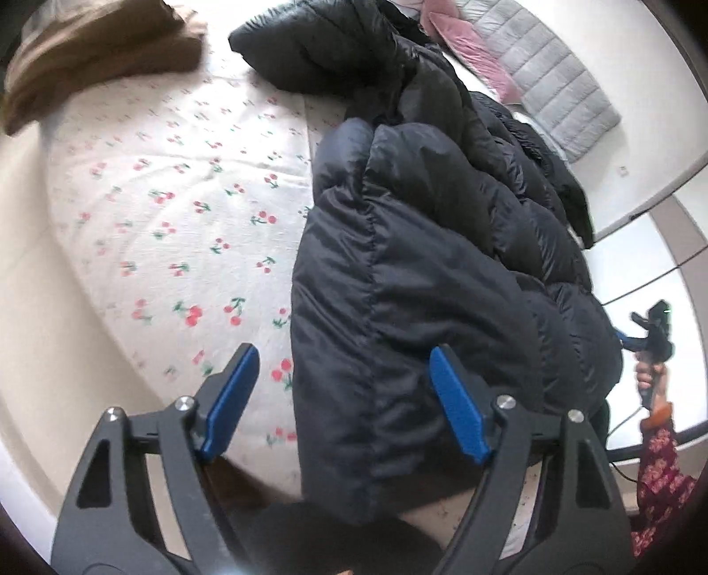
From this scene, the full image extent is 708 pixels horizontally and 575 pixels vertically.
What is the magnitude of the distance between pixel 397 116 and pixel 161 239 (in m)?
0.221

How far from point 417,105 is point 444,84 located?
0.197ft

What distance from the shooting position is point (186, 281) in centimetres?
12.9

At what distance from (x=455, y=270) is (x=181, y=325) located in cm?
14.6

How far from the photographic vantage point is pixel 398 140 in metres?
0.161

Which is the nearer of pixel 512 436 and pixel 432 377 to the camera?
pixel 512 436

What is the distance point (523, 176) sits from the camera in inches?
12.46

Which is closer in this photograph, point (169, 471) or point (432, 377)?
point (169, 471)

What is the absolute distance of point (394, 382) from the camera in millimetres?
100

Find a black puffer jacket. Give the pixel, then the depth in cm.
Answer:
(424, 274), 12.3 cm

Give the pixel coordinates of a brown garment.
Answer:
[89, 58]

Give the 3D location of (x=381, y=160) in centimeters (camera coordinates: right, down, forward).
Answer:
(2.1, -7.5, 14.9)

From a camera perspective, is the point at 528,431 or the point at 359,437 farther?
the point at 359,437

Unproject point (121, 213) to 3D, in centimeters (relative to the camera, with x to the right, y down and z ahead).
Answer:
(-14.2, -4.6, 12.5)

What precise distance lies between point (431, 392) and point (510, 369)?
0.174ft

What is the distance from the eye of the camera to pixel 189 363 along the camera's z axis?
0.392ft

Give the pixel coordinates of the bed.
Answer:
(168, 186)

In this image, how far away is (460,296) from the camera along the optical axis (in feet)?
0.403

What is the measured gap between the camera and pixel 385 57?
20.5 centimetres

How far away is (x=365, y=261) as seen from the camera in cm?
12.5
